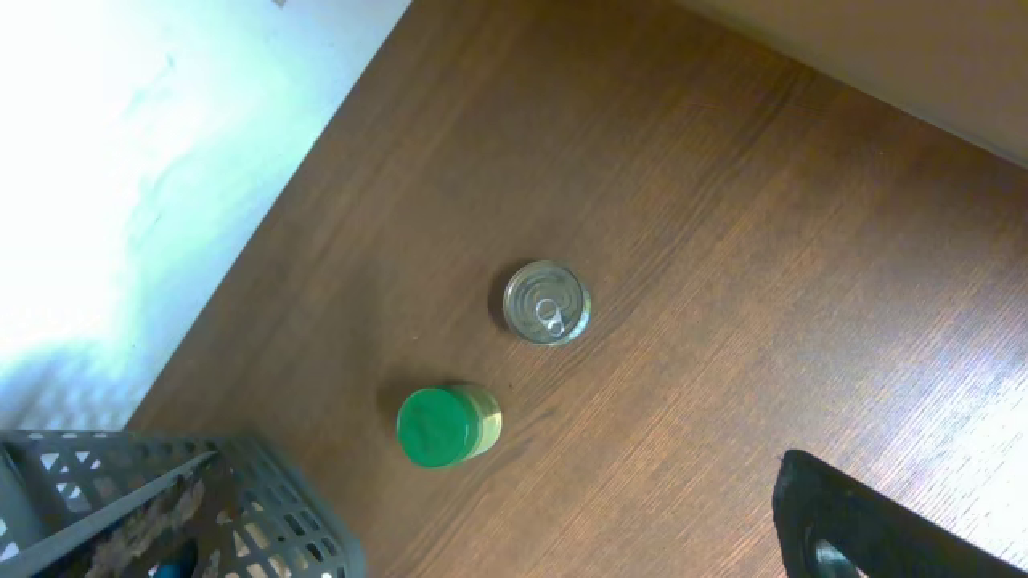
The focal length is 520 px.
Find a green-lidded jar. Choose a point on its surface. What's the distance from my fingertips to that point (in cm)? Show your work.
Where the fingertips would meet: at (508, 478), depth ≈ 9.5 cm
Green-lidded jar: at (447, 419), depth ≈ 42.3 cm
Forward = object depth - fingertip depth = 42.3 - 9.5 = 32.8 cm
Right of the fingertips ≈ -5.0 cm
Down from the fingertips ≈ 7.3 cm
Straight-line distance = √(forward² + right² + down²) = √(32.8² + (-5.0)² + 7.3²) = 34.0 cm
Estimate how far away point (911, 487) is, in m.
0.38
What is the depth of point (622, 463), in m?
0.45
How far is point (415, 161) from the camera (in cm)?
56.9
